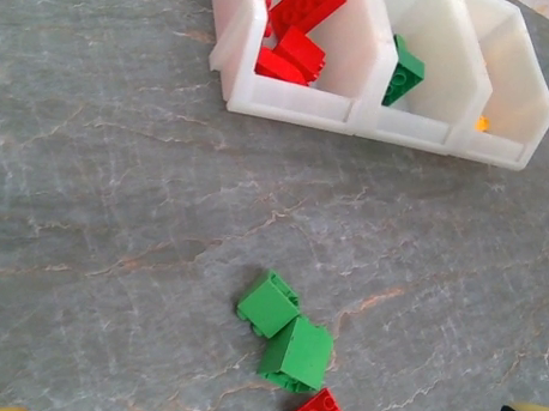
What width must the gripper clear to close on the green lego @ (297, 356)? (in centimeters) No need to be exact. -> 4 centimeters
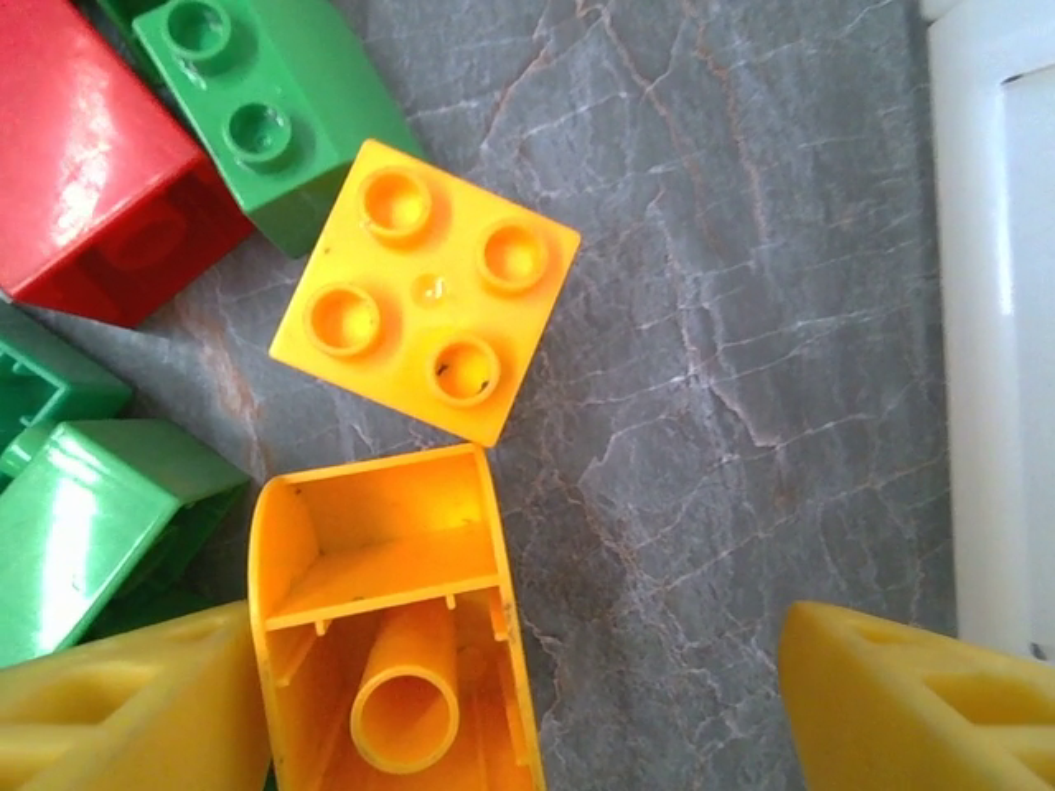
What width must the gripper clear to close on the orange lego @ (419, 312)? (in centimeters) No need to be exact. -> 3 centimeters
